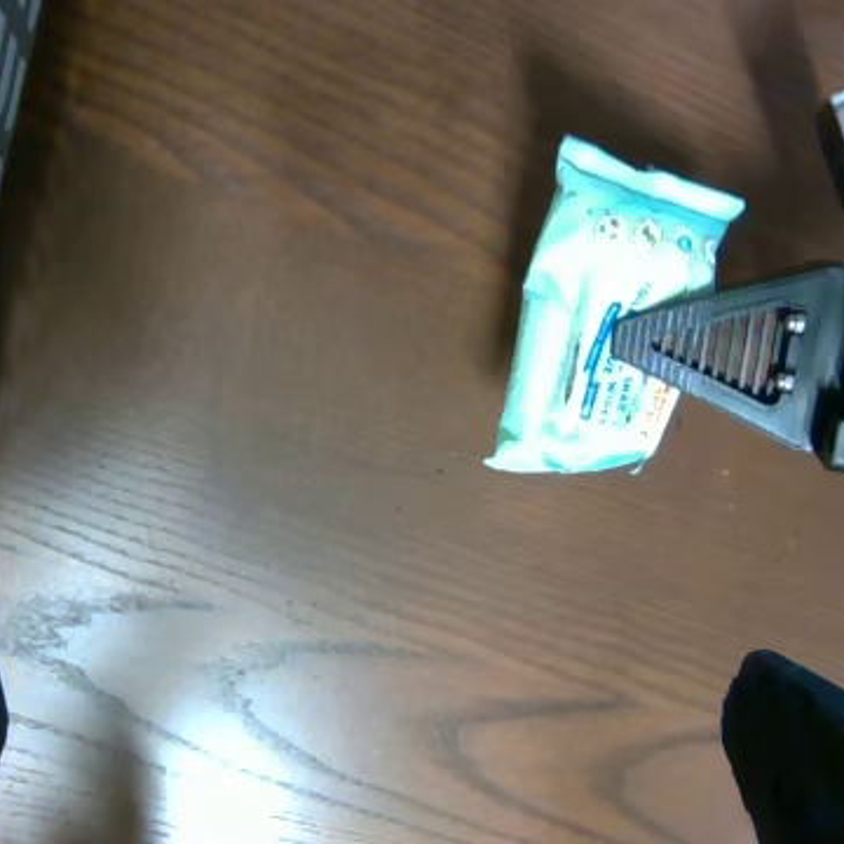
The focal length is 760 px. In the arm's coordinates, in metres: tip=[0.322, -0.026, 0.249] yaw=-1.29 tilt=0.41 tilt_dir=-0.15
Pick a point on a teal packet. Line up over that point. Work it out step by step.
Teal packet: pixel (631, 233)
Where the gripper would land: (256, 448)
Offset right in the picture: about 0.138 m
Offset up in the picture: about 0.090 m
Picture right, in the arm's axes = (cos(yaw), sin(yaw)) = (cos(-1.29), sin(-1.29)) = (0.277, -0.961)
Picture up, in the arm's axes = (-sin(yaw), cos(yaw)) = (0.961, 0.277)
Move = offset right * picture right + offset up * picture up = 0.138 * (0.277, -0.961) + 0.090 * (0.961, 0.277) = (0.125, -0.108) m
Target = tip + move = (0.322, -0.026) + (0.125, -0.108) = (0.447, -0.134) m
Distance to move = sqrt(0.125^2 + (-0.108)^2) = 0.165 m
Lined up before the move (within 0.02 m)? 0.165 >= 0.02, so no
